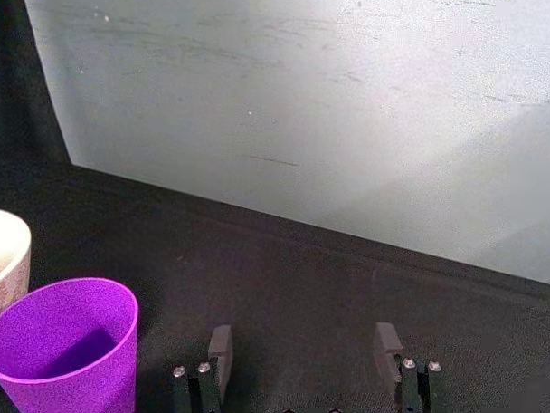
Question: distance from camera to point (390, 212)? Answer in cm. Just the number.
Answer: 72.0

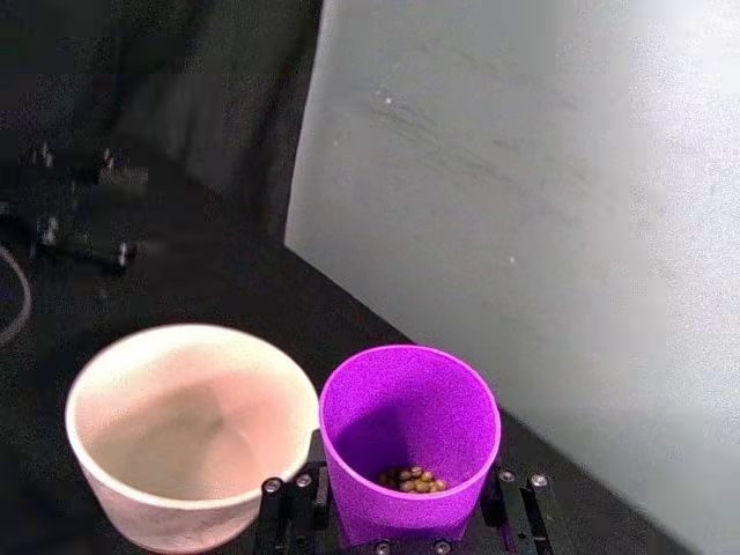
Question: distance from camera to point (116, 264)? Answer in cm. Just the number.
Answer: 31.3

